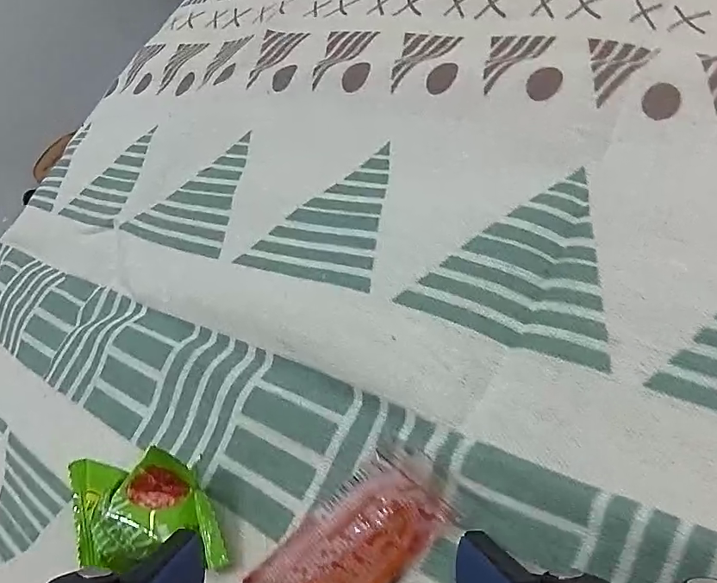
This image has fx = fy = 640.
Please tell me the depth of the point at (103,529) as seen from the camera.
7.1 inches.

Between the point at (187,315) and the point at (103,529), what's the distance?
3.8 inches.

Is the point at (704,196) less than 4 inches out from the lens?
Nope.

